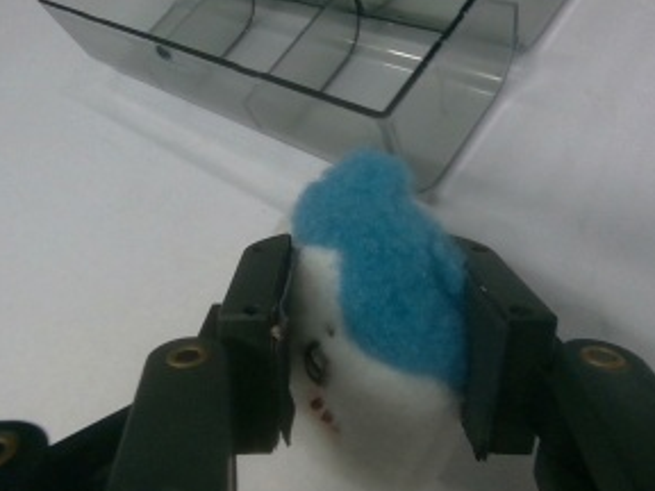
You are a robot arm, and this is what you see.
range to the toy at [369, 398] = 84 millimeters
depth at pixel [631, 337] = 117 millimeters
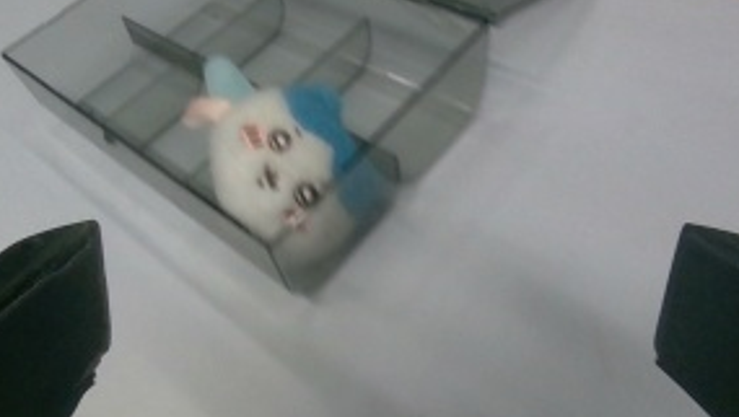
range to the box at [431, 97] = 202 millimeters
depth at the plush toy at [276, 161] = 192 millimeters
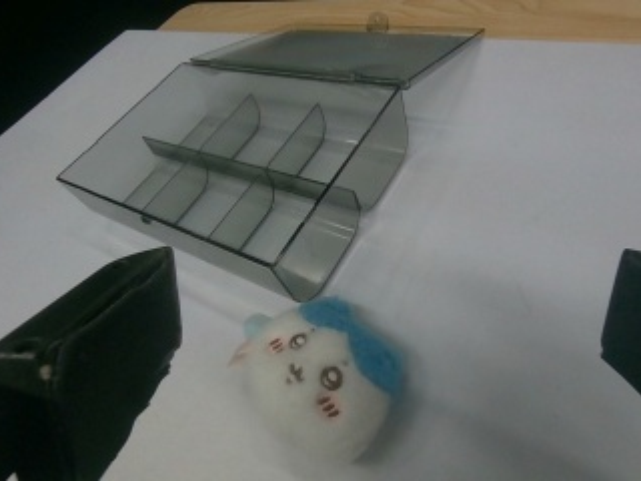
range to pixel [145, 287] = 75 millimeters
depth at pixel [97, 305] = 66 millimeters
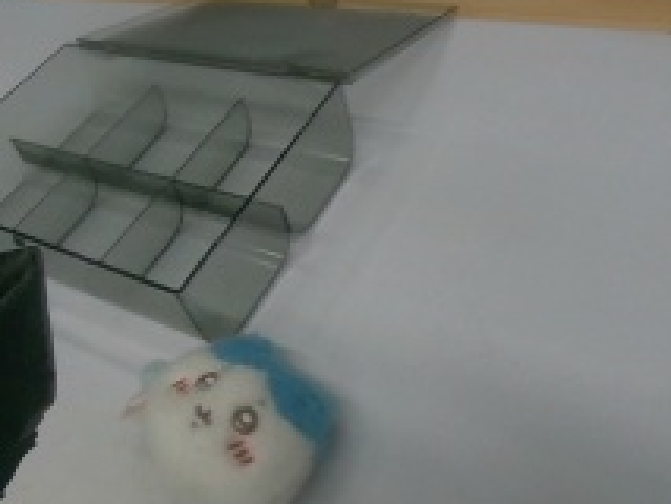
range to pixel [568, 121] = 313 millimeters
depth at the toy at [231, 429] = 211 millimeters
